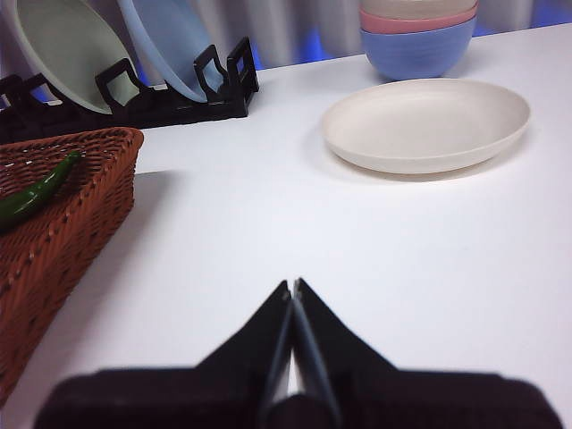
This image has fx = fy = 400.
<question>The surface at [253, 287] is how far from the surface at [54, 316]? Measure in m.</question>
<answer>0.142 m</answer>
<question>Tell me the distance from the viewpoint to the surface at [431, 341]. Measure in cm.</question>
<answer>22.5 cm</answer>
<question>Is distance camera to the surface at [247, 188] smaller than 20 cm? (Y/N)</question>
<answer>N</answer>
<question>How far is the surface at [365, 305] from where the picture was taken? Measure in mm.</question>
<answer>253 mm</answer>
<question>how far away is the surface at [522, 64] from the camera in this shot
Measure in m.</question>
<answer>0.557 m</answer>
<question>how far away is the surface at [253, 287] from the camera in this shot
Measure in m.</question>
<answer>0.282 m</answer>
